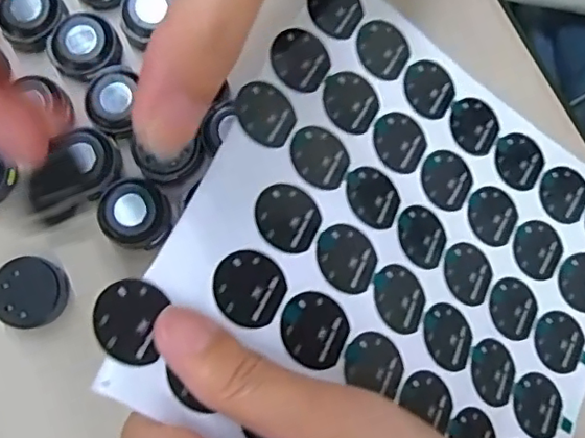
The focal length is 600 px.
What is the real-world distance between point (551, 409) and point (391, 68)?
148mm

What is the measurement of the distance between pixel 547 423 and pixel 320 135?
0.142 metres

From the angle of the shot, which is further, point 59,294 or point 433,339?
point 59,294

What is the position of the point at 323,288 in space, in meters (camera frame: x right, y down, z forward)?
(0.010, 0.023, 0.200)

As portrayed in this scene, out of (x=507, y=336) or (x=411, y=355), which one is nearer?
(x=411, y=355)

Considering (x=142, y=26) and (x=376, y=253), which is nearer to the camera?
(x=376, y=253)

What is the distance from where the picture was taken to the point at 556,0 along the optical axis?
1.124 feet

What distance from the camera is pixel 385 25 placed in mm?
242

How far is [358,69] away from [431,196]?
5.7cm

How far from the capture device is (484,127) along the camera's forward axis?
252mm

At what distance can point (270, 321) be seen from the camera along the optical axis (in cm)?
18.8

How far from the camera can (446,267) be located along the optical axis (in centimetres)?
23.2

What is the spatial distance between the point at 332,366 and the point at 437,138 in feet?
0.346

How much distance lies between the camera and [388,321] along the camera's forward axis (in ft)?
0.683

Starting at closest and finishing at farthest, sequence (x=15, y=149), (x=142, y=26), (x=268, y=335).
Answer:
(x=15, y=149), (x=268, y=335), (x=142, y=26)

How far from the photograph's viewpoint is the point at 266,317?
0.188 m

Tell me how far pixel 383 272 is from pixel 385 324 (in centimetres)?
1.8

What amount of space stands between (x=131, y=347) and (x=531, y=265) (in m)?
0.166

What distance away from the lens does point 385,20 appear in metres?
0.242

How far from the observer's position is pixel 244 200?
19.8cm

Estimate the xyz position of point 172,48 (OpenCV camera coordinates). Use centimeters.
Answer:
(-2.6, -3.8, 13.2)

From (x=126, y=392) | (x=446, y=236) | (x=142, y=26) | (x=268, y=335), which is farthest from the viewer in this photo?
(x=142, y=26)

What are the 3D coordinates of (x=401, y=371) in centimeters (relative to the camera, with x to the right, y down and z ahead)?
(3.7, 5.2, 20.4)
